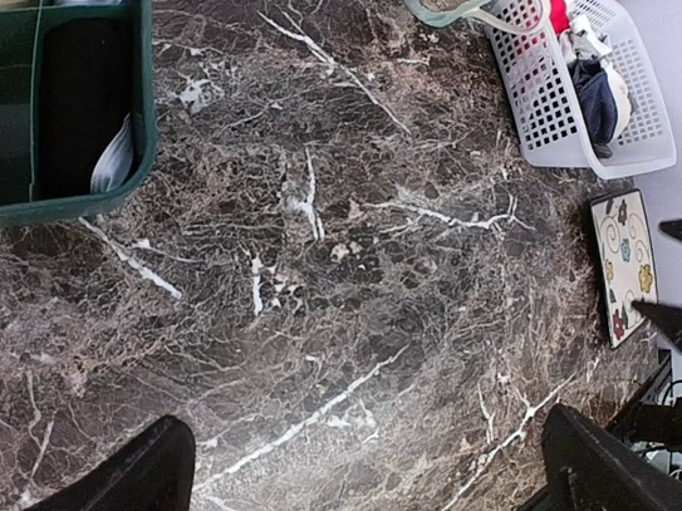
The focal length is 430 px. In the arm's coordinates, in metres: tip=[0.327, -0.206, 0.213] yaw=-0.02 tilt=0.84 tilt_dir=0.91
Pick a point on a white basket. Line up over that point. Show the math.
White basket: pixel (550, 123)
Where the gripper would land: (197, 356)
Gap right in the image ≈ 0.315 m
Gap up in the image ≈ 0.210 m
Image right, in the arm's axes = (cos(yaw), sin(yaw)) = (cos(-0.02), sin(-0.02)) = (1.000, -0.020)
Image up, in the arm's axes = (-sin(yaw), cos(yaw)) = (0.020, 1.000)
Move = gap right · image right + gap up · image up = 0.315 · (1.000, -0.020) + 0.210 · (0.020, 1.000) = (0.319, 0.204) m
Target = tip + move = (0.327, -0.206) + (0.319, 0.204) = (0.646, -0.002) m
Distance to move = √(0.319² + 0.204²) = 0.379 m
Lined up before the move (within 0.02 m)? 0.379 ≥ 0.02, so no
